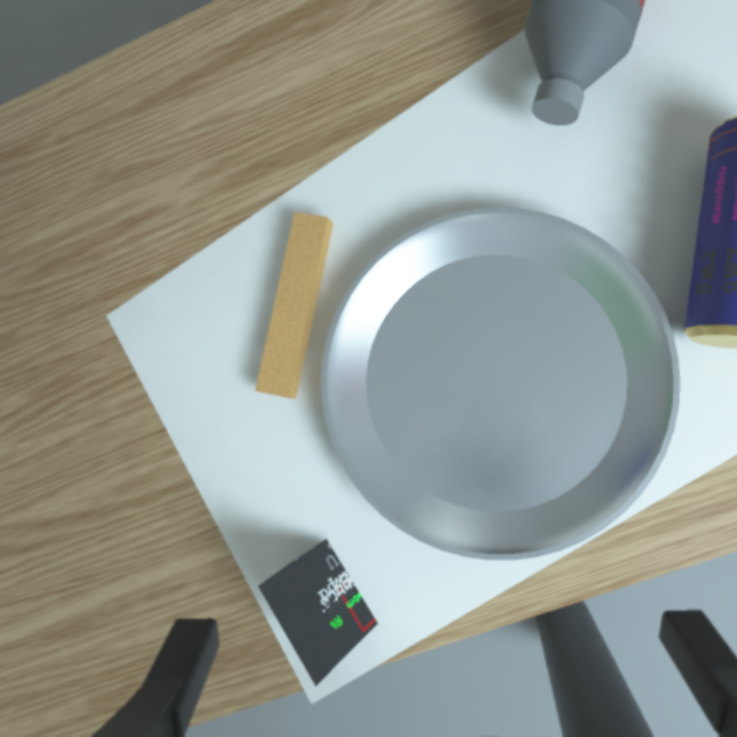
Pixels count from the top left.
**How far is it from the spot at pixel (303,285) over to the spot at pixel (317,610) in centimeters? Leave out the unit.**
21.6

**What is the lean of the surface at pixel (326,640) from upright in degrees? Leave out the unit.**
29

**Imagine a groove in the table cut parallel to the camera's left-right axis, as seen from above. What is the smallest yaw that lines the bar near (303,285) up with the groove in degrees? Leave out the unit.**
78

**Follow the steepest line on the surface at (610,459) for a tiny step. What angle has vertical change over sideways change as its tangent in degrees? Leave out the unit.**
28

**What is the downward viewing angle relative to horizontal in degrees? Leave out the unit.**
76

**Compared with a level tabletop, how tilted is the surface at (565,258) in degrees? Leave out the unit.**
30

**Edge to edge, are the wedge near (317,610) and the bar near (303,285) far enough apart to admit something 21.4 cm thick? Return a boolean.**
false

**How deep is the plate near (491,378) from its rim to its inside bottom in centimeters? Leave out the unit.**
1.6

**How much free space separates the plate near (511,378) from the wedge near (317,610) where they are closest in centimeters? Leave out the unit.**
4.7

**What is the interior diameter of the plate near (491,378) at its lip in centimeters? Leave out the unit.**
22.2

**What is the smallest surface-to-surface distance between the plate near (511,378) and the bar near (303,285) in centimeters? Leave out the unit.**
2.0

